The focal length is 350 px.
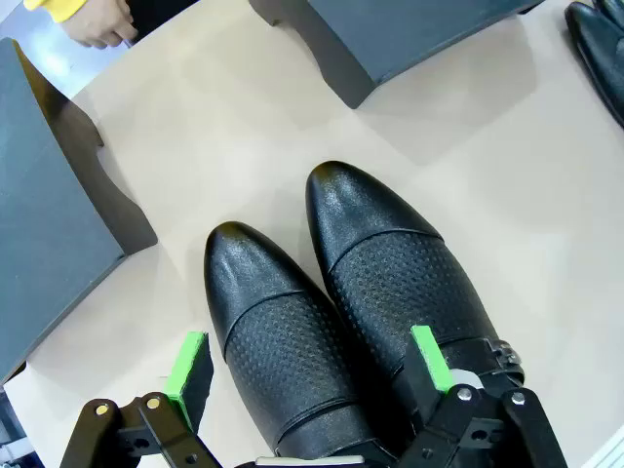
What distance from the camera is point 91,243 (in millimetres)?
207

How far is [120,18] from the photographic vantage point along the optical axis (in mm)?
322

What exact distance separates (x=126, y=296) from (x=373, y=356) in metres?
0.207

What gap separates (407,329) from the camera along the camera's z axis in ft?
0.588

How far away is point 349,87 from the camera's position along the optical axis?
0.240m

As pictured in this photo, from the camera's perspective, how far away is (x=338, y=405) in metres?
0.166

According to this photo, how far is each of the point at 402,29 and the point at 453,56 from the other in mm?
93

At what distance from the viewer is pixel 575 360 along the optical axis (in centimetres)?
22.2

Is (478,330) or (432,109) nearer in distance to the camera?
(478,330)

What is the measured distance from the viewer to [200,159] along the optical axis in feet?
0.903

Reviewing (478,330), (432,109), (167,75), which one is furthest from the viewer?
(167,75)

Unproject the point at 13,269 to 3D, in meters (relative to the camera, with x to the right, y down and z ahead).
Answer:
(-0.230, 0.023, 0.203)

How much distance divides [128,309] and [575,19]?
1.651 feet

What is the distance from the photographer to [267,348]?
196 millimetres

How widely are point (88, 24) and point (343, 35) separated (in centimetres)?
33.3

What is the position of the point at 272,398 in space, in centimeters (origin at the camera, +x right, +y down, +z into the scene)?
(-2.2, 8.8, 18.3)

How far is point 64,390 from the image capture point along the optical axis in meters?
0.263

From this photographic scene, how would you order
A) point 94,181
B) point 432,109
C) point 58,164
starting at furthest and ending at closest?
1. point 432,109
2. point 94,181
3. point 58,164

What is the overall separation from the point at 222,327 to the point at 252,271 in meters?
0.042

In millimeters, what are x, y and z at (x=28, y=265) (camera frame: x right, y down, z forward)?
(-211, 20, 204)

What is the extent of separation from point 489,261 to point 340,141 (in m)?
0.146

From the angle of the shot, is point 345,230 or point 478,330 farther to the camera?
point 345,230

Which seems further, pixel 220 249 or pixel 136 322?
pixel 136 322
